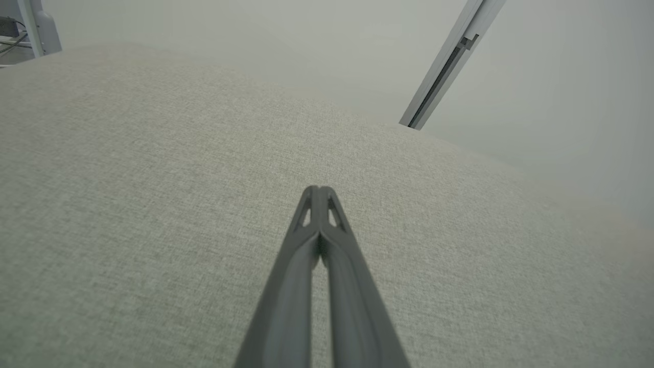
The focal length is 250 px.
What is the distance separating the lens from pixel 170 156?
191 millimetres

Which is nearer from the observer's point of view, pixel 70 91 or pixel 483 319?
pixel 483 319

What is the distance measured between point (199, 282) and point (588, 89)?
0.897m

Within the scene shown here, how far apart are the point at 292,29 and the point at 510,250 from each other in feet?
1.939

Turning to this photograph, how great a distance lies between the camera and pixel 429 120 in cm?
70.2

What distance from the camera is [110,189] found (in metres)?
0.156

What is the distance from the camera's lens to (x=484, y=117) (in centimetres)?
67.7

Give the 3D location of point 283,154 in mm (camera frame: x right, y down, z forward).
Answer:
(-42, -16, 232)

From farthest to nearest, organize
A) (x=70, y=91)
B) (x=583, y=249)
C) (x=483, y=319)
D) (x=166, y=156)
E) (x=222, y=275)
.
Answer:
(x=583, y=249), (x=70, y=91), (x=166, y=156), (x=483, y=319), (x=222, y=275)

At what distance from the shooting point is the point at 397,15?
1.798 feet

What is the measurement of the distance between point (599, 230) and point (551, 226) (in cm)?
11.7

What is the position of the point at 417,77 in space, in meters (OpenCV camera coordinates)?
(0.219, -0.234, 0.627)

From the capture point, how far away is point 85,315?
0.354 ft

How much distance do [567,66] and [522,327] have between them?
27.38 inches

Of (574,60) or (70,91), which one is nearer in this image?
(70,91)

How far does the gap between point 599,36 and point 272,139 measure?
2.534 feet

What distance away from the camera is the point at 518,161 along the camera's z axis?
2.434 ft

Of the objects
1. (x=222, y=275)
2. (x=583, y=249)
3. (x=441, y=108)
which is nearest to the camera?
(x=222, y=275)

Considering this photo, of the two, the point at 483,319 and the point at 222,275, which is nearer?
the point at 222,275

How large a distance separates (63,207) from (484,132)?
2.717ft

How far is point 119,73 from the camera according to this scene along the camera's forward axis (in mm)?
268

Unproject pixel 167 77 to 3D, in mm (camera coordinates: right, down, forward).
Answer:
(-189, -110, 289)

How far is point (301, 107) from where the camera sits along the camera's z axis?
32.9cm
